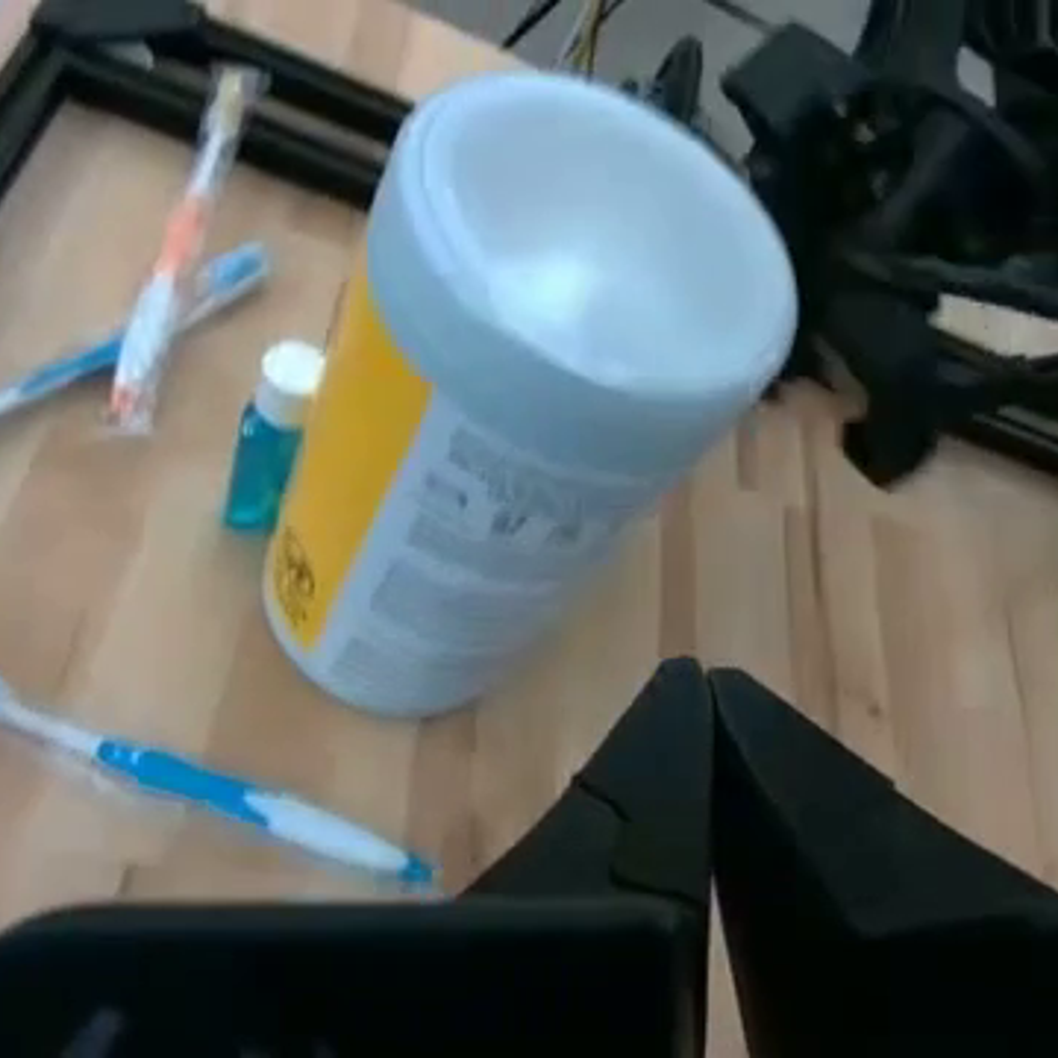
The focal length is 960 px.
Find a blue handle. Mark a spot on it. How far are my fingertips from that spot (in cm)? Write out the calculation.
Where the fingertips would meet: pixel (705, 704), depth ≈ 11.0 cm
Blue handle: pixel (174, 777), depth ≈ 31.7 cm
Forward = object depth - fingertip depth = 31.7 - 11.0 = 20.7 cm
Right of the fingertips ≈ -15.8 cm
Down from the fingertips ≈ 6.1 cm
Total distance = √(forward² + right² + down²) = √(20.7² + (-15.8)² + 6.1²) = 26.7 cm
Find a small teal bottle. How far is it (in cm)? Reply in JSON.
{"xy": [292, 362], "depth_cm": 31.2}
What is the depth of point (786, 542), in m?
0.50
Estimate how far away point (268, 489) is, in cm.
34.9
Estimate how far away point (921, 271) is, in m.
0.32
